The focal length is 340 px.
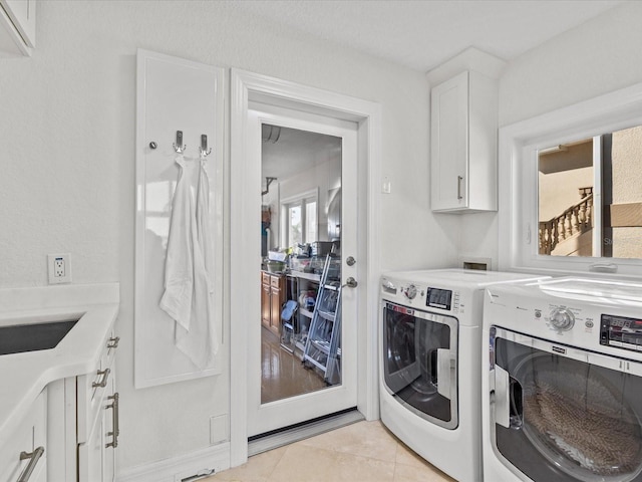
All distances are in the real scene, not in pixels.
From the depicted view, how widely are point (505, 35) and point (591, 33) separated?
428 millimetres

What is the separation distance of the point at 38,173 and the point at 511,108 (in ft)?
8.72

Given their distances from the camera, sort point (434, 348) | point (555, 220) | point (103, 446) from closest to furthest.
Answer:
point (103, 446), point (434, 348), point (555, 220)

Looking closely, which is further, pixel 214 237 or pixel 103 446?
pixel 214 237

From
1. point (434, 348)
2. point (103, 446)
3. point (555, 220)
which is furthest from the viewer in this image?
point (555, 220)

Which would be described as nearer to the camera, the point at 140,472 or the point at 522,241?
the point at 140,472

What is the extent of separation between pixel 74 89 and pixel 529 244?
105 inches

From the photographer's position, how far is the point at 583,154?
203cm

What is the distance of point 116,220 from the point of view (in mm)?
1542

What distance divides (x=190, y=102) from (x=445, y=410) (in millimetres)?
1968

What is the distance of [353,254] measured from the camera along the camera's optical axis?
2.31 metres

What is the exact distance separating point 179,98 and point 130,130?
0.87ft

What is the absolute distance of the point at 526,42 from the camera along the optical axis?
6.84 feet

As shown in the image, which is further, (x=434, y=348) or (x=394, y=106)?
(x=394, y=106)

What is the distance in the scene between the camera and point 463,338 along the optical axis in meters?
1.61

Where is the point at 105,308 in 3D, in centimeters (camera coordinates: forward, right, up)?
(145, -91, -29)

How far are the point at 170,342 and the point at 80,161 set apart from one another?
901 millimetres

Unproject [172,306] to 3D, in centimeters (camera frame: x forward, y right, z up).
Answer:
(157, -69, -30)

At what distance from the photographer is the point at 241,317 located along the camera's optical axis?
1.81m

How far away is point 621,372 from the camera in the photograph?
3.56ft

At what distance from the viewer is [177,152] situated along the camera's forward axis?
5.32 feet

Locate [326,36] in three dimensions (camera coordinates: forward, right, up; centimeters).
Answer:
(202, 3, 121)

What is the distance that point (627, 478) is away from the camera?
1095 millimetres
